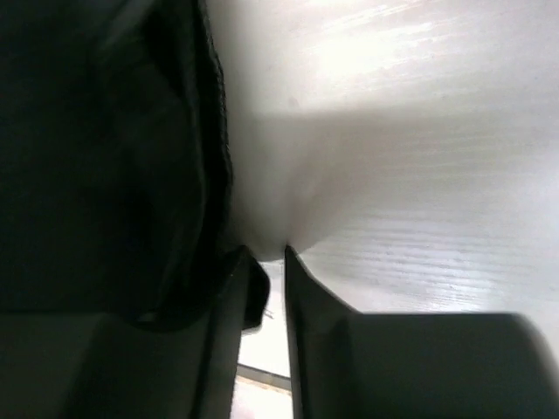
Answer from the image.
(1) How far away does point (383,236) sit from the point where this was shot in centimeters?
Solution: 12.0 cm.
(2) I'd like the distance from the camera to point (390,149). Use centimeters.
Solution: 9.6 cm.
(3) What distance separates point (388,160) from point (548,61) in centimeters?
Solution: 4.2 cm.
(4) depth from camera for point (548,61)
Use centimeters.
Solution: 6.8 cm.
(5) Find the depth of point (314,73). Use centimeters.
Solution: 8.9 cm.
